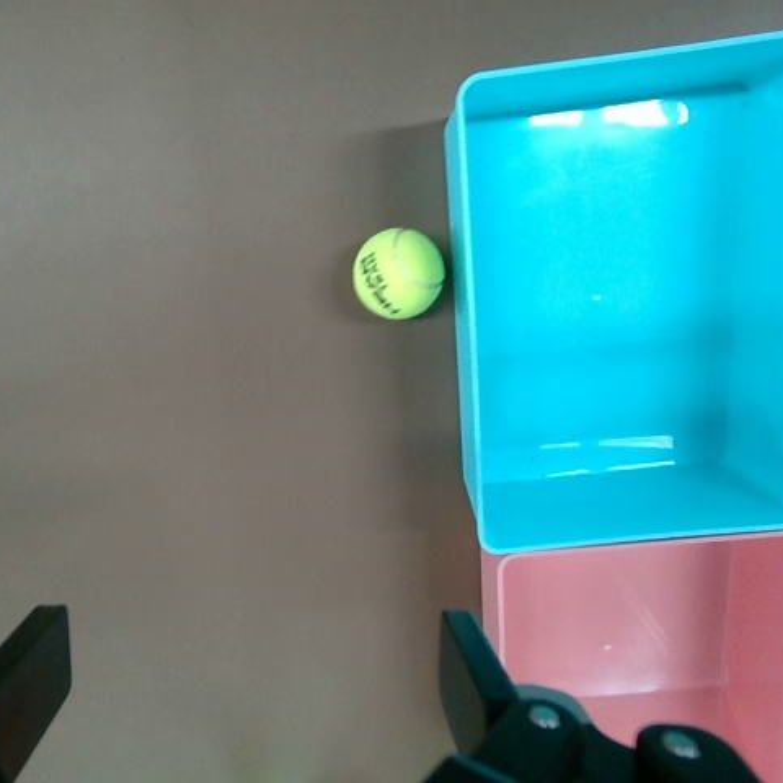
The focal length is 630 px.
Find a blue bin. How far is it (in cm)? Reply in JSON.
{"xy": [633, 194], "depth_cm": 48.3}
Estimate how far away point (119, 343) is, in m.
0.526
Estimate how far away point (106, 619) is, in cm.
59.5
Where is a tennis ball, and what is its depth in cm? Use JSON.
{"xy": [398, 268], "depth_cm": 44.1}
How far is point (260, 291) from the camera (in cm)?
51.1
